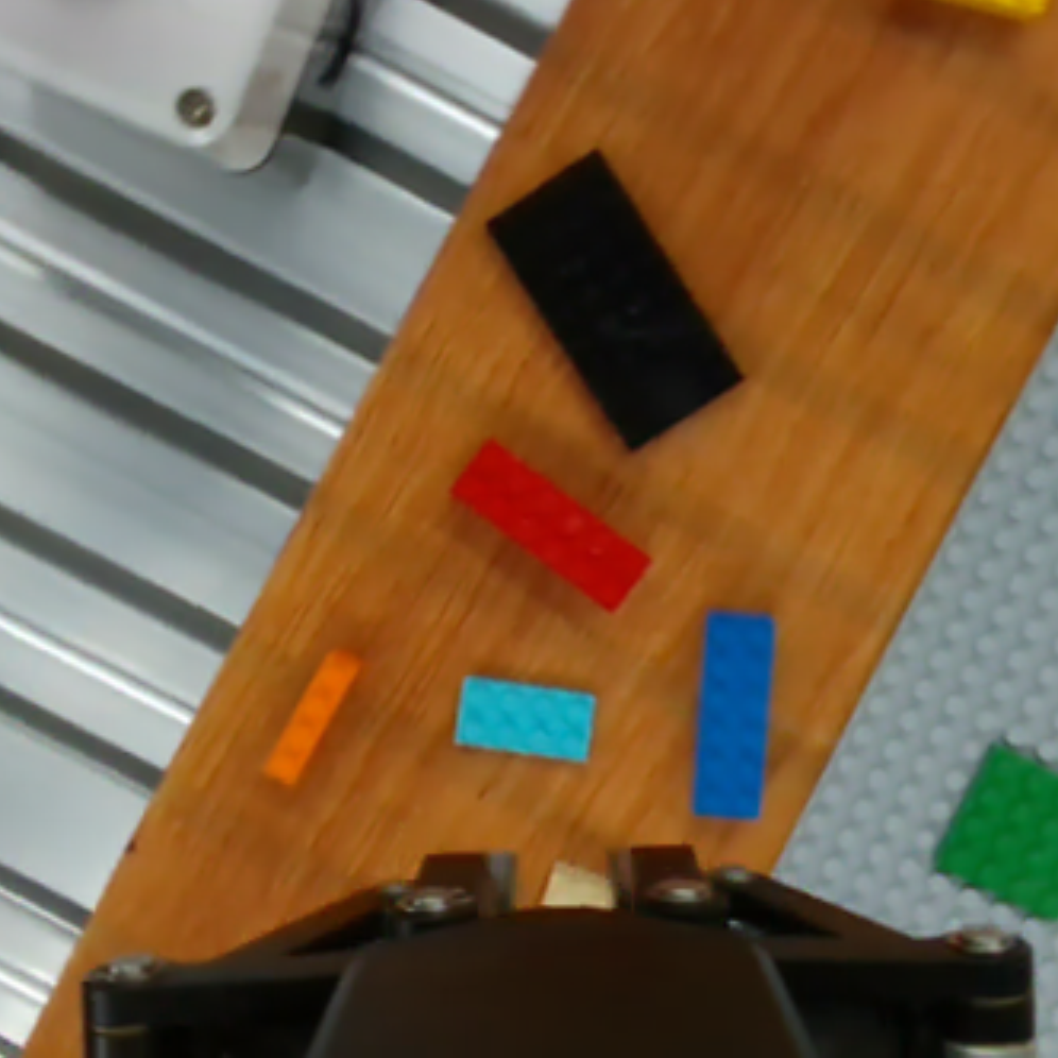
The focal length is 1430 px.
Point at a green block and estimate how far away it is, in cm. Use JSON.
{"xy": [1018, 849], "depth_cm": 33.9}
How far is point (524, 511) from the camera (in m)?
0.33
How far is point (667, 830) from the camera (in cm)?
34.6
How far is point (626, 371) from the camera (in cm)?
33.4
